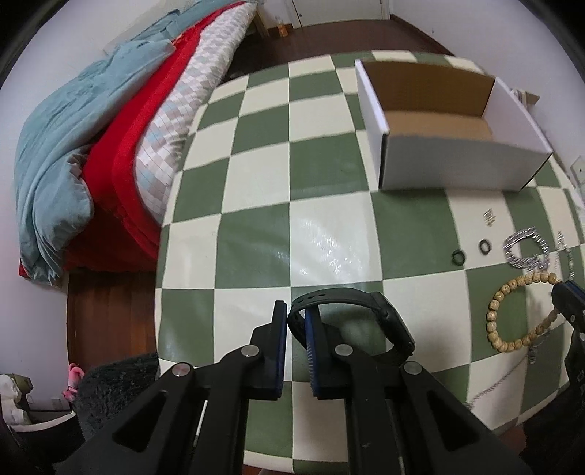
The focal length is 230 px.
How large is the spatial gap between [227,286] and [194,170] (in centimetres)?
16.8

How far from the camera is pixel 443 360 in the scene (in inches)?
5.17

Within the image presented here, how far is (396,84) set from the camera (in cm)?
18.4

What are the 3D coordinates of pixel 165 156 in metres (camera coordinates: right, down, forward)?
(-0.208, -0.148, 0.299)

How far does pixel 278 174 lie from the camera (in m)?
0.222

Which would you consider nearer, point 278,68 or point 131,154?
point 131,154

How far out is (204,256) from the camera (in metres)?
0.216

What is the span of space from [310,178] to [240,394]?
19.4 centimetres

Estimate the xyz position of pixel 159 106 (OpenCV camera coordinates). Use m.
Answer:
(-0.278, -0.292, 0.332)

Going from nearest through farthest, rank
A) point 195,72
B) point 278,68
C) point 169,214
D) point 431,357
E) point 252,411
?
point 431,357, point 252,411, point 169,214, point 278,68, point 195,72

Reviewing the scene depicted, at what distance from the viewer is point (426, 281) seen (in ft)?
0.508

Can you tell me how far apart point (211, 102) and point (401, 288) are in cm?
40.2

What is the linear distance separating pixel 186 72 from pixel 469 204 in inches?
25.64

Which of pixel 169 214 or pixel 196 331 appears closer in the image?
pixel 196 331

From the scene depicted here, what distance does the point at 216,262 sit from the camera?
0.210 metres

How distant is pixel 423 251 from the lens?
0.162 metres

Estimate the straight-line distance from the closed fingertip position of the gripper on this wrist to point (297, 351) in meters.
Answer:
0.060

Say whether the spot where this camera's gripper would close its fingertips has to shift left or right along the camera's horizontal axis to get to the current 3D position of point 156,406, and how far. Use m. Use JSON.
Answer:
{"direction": "left", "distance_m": 0.042}

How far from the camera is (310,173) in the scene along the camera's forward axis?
212mm

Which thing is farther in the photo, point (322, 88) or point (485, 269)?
point (322, 88)

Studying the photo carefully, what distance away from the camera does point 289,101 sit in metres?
0.259

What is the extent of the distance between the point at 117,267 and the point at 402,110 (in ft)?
2.555

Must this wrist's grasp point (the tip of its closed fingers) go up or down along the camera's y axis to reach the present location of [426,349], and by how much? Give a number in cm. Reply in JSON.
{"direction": "down", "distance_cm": 4.4}

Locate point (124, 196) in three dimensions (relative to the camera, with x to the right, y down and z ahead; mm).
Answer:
(-288, -88, 295)

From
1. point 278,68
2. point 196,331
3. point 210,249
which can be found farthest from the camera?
point 278,68

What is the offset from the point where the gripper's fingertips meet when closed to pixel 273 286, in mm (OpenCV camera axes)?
(-17, -2, 57)

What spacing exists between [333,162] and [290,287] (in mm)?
128
